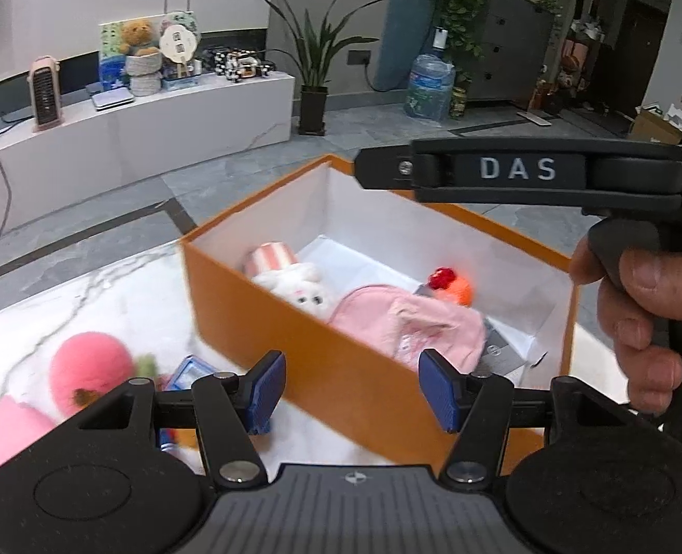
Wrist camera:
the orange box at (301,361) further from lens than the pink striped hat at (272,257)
nope
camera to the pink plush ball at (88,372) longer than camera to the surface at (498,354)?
nope
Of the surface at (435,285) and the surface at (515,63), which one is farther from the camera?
the surface at (515,63)
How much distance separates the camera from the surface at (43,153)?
about 96.1 cm
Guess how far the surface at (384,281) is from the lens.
about 44.5 cm
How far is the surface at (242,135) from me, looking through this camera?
about 150.0 cm
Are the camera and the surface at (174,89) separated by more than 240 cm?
nope
